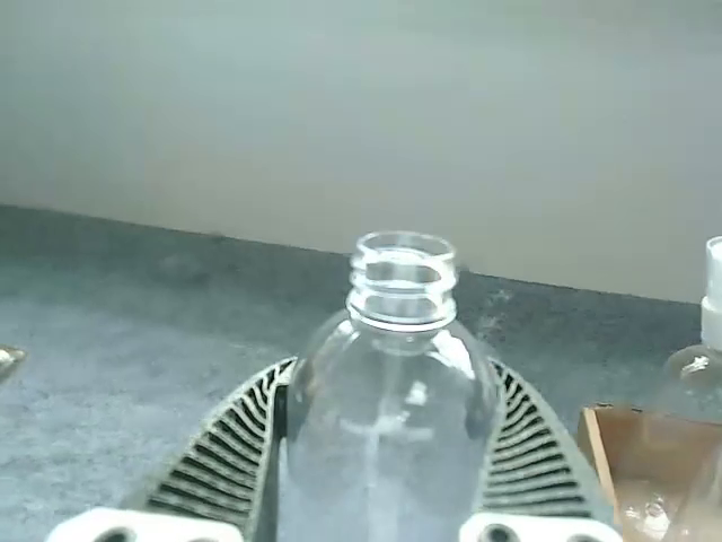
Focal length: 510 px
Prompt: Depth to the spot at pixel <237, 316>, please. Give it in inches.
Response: Roughly 15.6 inches.

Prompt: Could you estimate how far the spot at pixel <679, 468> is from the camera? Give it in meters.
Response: Roughly 0.241 meters.

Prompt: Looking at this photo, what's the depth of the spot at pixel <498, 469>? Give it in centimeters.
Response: Roughly 9.1 centimeters.

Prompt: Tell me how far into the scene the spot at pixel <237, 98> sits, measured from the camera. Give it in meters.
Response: Roughly 0.459 meters.

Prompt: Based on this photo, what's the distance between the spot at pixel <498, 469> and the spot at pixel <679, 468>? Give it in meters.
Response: Roughly 0.202 meters.

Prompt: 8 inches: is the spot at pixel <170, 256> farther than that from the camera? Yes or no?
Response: Yes.

